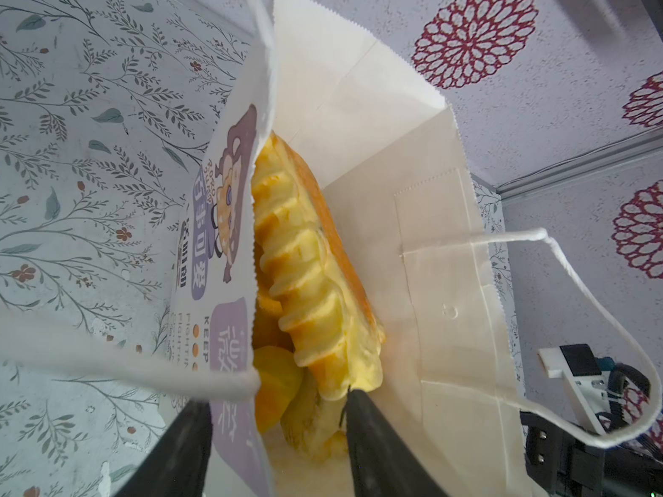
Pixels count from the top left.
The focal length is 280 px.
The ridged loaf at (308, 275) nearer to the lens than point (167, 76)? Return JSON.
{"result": true}
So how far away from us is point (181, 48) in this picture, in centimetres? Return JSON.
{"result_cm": 36.5}
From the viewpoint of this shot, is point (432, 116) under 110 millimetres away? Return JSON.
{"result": false}
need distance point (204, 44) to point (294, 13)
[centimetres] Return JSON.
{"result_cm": 36.9}
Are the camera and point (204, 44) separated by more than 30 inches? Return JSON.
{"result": false}
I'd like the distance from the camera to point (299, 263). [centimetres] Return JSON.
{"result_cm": 14.6}
